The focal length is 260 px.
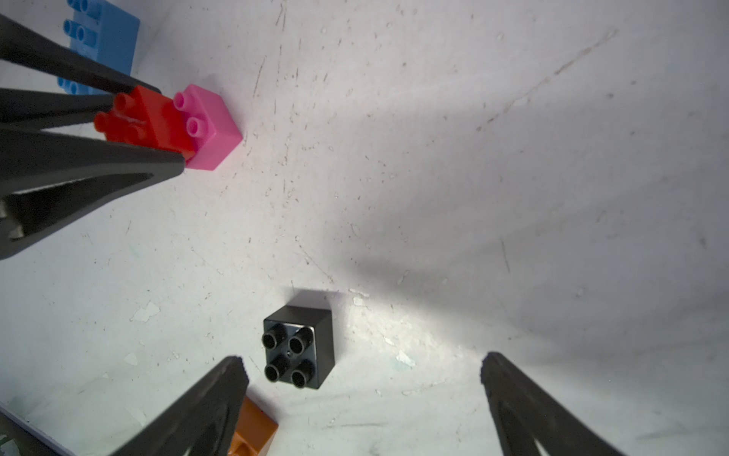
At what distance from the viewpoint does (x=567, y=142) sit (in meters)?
0.10

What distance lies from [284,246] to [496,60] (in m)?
0.13

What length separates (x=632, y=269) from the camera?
0.322 ft

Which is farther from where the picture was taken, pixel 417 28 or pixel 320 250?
pixel 320 250

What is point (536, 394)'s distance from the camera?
71 mm

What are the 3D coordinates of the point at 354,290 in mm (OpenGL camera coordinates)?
(-3, -34, -139)

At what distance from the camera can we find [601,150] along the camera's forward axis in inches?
3.86

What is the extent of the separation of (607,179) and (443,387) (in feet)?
0.36

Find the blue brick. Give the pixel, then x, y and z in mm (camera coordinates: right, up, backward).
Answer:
(107, 35), at (-162, 111, -163)

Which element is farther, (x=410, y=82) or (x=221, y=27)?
(x=221, y=27)

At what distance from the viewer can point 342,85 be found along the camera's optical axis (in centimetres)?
13.1

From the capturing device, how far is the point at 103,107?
13.0 centimetres

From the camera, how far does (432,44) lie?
0.12 meters

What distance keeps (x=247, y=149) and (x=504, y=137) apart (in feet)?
0.45

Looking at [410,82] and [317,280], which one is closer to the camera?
[410,82]

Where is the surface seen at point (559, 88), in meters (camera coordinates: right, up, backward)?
(0.079, 0.049, -0.101)

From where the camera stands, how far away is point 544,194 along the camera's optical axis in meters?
0.11

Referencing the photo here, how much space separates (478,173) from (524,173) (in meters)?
0.02

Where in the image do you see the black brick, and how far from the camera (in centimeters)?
[301, 343], 12.3 centimeters
